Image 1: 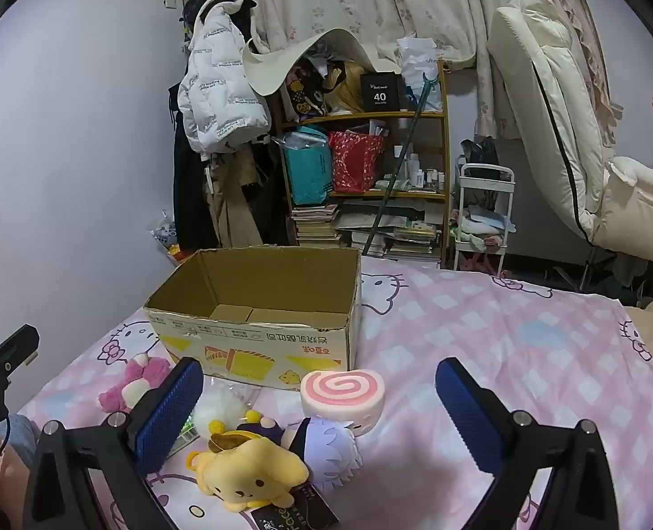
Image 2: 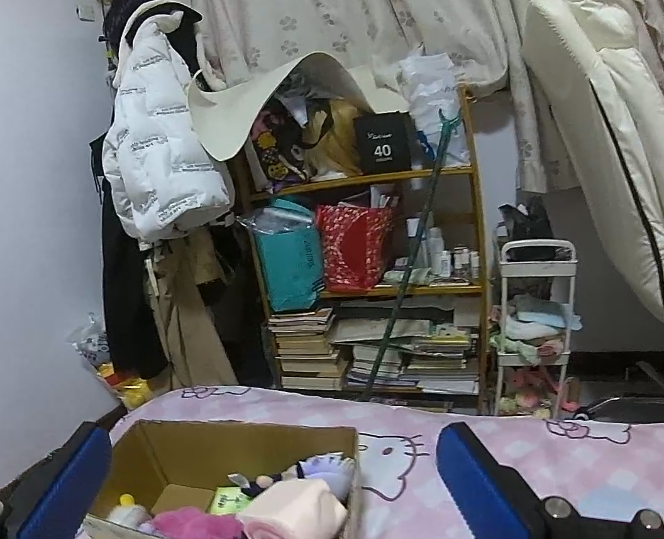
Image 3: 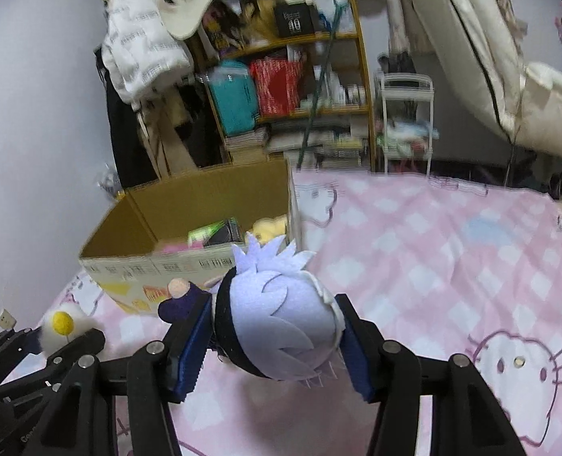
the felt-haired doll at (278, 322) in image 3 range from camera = 3 inches
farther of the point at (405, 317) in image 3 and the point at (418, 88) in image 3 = the point at (418, 88) in image 3
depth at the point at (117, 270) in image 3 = 8 inches
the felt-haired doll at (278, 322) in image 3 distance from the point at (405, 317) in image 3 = 8 inches
